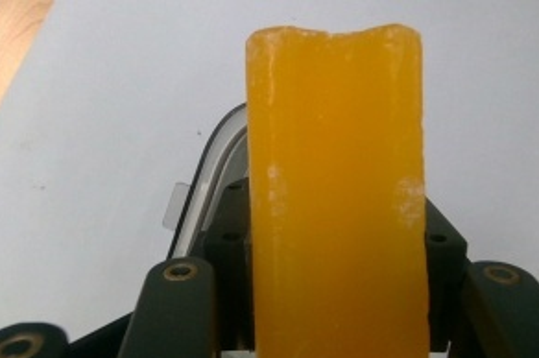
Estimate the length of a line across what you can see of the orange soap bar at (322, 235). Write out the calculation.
Real span ≈ 3.4 cm
Edge pixels: (251, 238), (423, 232)
Apparent span = √((423 - 251)² + (238 - 232)²) = 172 px
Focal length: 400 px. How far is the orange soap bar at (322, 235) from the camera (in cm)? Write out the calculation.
Depth = focal length × real span / apparent span = 400 × 3.4 / 172 = 7.9 cm
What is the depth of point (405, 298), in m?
0.077
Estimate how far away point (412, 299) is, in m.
0.077
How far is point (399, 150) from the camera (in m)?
0.077
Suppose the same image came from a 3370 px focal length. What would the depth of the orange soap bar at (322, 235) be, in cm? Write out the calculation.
Depth = focal length × real span / apparent span = 3370 × 3.4 / 172 = 66.6 cm
